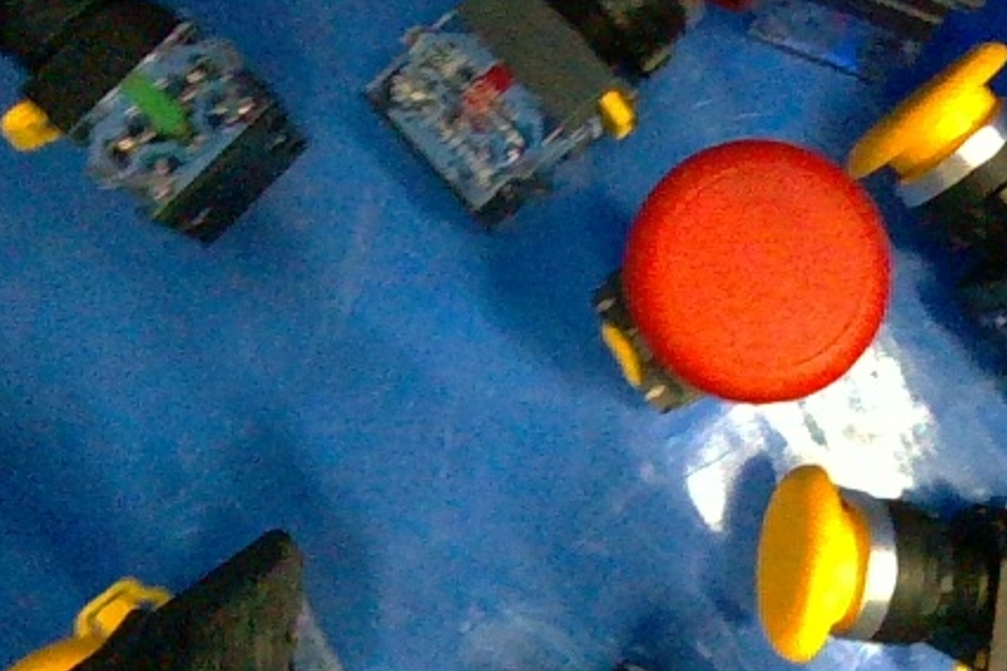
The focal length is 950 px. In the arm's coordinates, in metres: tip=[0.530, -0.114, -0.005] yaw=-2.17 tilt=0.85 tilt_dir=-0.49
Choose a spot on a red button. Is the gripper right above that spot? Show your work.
Red button: pixel (757, 270)
Spot straight below the gripper: (695, 624)
Error right in the picture: about 0.010 m
Error up in the picture: about 0.043 m
Picture right, in the arm's axes = (cos(yaw), sin(yaw)) = (cos(-2.17), sin(-2.17)) = (-0.564, -0.826)
Picture up, in the arm's axes = (-sin(yaw), cos(yaw)) = (0.826, -0.564)
Move = error right * picture right + error up * picture up = 0.010 * (-0.564, -0.826) + 0.043 * (0.826, -0.564) = (0.030, -0.033) m
Goal = tip + move = (0.530, -0.114) + (0.030, -0.033) = (0.560, -0.147) m
Length of the move = sqrt(0.030^2 + (-0.033)^2) = 0.045 m
Lined up (within 0.02 m)? 0.045 >= 0.02, so no
